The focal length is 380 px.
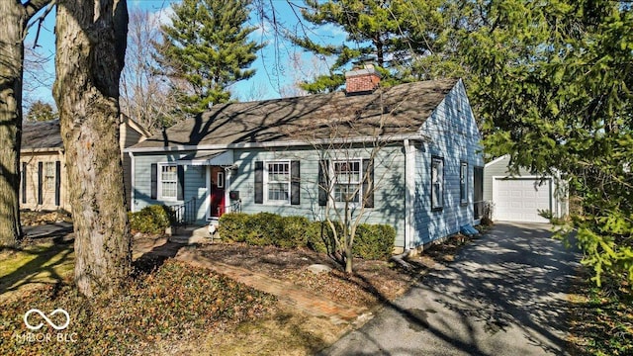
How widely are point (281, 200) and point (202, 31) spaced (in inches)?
880

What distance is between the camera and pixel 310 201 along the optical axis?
38.3 ft

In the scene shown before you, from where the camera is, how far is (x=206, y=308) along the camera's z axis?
5.90 meters

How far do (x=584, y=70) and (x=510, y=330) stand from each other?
374cm

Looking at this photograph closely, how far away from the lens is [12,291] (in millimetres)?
6457

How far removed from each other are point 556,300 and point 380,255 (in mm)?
3830

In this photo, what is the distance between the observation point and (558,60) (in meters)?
4.84

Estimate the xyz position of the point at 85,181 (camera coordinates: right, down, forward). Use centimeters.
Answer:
(-343, 5, 569)

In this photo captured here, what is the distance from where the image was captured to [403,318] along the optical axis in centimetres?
607

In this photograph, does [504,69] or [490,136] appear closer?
[490,136]

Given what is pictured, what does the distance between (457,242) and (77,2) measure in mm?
11642

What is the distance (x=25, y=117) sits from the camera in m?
35.9

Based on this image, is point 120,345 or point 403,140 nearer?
point 120,345

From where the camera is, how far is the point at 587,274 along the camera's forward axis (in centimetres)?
877

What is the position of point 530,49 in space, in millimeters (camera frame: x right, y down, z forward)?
(4282, -2561, 7656)

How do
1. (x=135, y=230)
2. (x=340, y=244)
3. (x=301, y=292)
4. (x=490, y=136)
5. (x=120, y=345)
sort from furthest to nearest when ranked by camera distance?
1. (x=135, y=230)
2. (x=340, y=244)
3. (x=301, y=292)
4. (x=120, y=345)
5. (x=490, y=136)

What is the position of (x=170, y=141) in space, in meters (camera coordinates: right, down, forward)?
(-5.69, -1.41, 14.92)

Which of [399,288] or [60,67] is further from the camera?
[399,288]

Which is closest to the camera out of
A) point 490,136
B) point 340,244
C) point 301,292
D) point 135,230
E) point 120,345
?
point 490,136

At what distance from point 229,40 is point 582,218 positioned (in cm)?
3020

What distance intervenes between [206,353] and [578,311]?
5984 millimetres

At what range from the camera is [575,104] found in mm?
5188

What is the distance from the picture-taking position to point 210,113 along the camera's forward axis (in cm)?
1756
